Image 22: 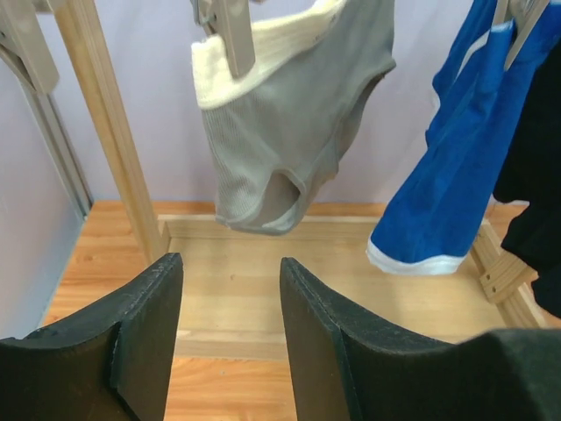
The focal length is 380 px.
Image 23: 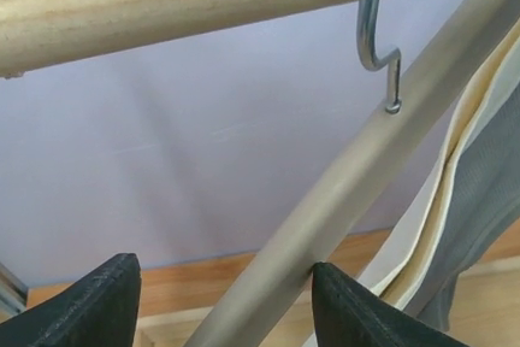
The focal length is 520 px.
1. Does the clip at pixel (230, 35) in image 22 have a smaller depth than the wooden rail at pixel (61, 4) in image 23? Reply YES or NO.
NO.
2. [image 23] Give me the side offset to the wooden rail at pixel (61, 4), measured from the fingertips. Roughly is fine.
Left by 1 in.
